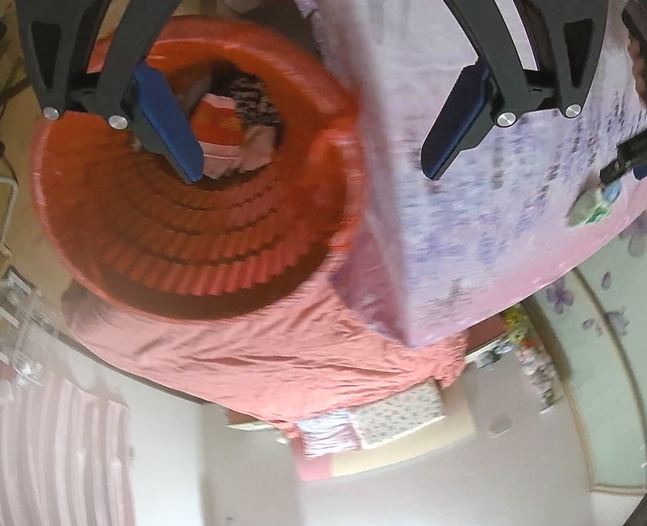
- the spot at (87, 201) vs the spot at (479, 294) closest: the spot at (87, 201)
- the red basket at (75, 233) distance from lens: 0.162 m
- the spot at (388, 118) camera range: 0.144 m
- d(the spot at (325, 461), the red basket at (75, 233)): 2.294 m
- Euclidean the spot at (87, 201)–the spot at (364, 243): 0.409 m
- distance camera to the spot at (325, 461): 1.784 m
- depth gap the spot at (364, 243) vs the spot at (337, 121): 0.323 m
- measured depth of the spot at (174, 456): 1.813 m
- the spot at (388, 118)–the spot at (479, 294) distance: 0.302 m
